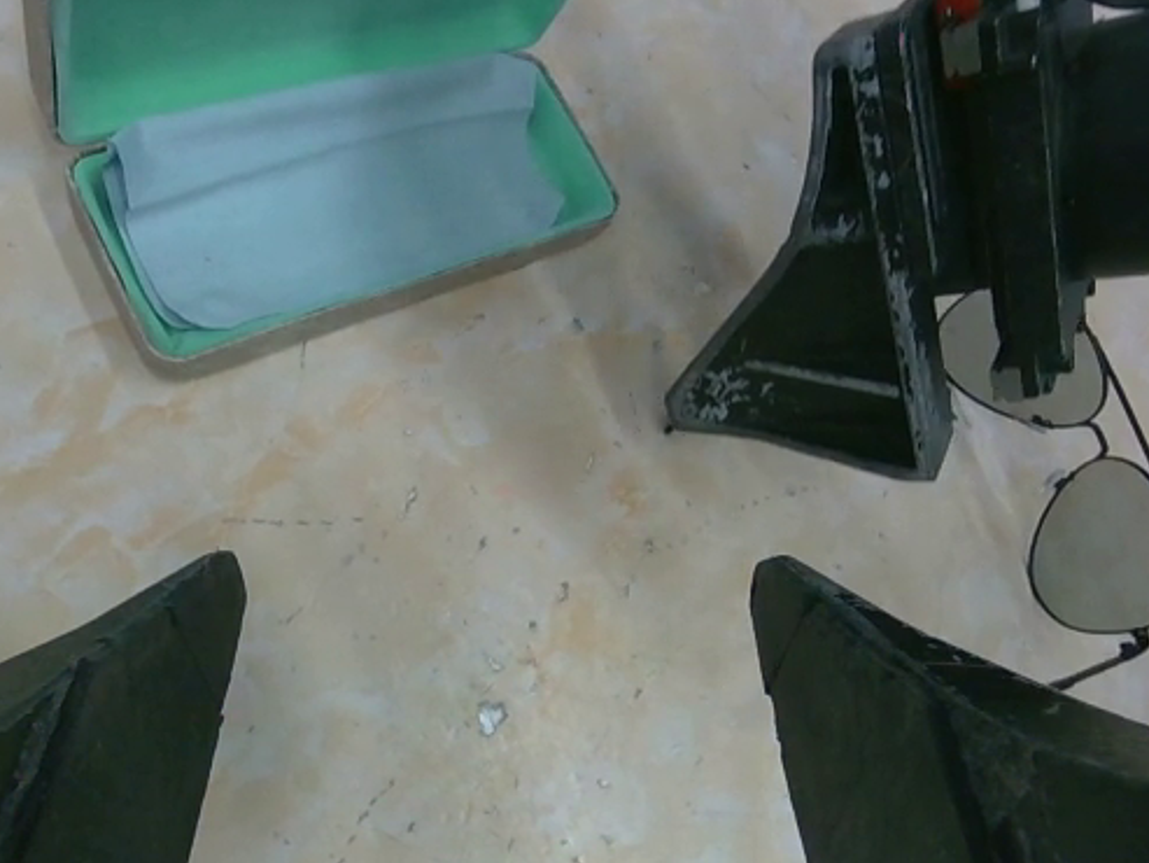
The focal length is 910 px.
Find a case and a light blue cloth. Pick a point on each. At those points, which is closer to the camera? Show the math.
Case: at (161, 5), depth ~ 20.8 cm
Light blue cloth: at (322, 194), depth ~ 27.2 cm
Depths: 20.8 < 27.2
Answer: case
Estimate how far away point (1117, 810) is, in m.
0.06
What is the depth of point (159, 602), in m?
0.12
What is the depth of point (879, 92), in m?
0.17
